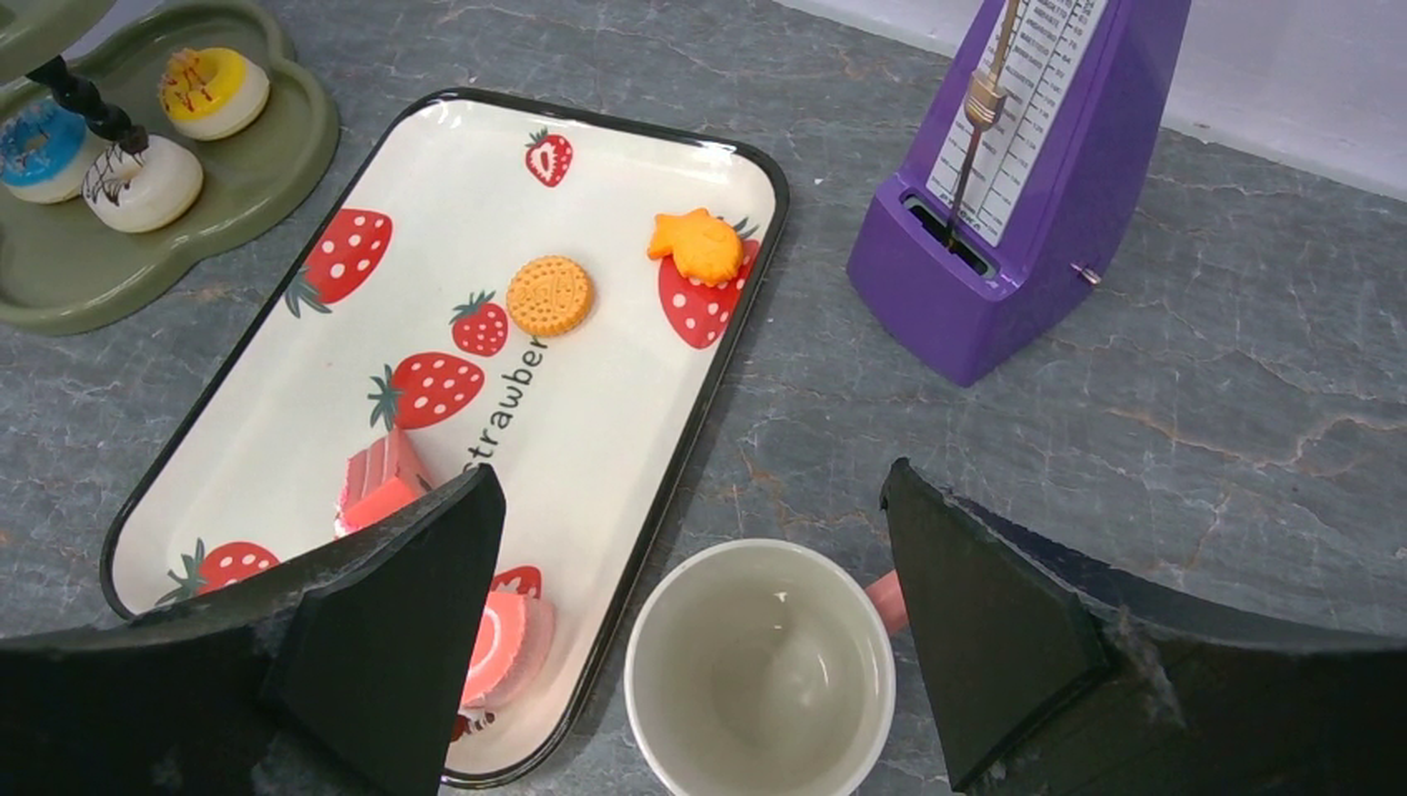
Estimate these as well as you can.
Input: Suppose the round cookie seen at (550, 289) and the purple metronome were shifted, keeping their distances from the camera, so it looked straight through both. Which would be at the back, the round cookie or the purple metronome?
Output: The round cookie
Input: Starting above the round cookie, does the gripper need to move left in the image to reach the purple metronome?
Output: No
Input: If this photo were rotated a quarter turn clockwise, would the purple metronome end up above or below the round cookie?
Output: Below
Input: If the camera faces along -z, as in OpenGL, which would have the larger z coordinate, the round cookie or the purple metronome?
Output: The purple metronome
